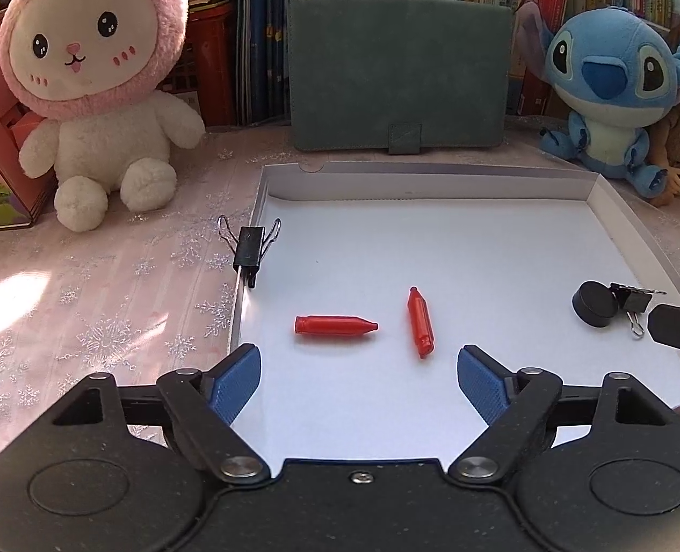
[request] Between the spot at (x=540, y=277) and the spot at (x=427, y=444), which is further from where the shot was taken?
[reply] the spot at (x=540, y=277)
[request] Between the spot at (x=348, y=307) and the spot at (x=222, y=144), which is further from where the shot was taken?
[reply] the spot at (x=222, y=144)
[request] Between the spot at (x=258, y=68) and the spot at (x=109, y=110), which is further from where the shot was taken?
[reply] the spot at (x=258, y=68)
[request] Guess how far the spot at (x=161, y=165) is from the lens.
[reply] ~29 centimetres
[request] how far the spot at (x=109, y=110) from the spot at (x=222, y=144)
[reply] ~13 centimetres
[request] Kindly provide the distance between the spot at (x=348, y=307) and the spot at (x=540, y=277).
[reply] ~14 centimetres
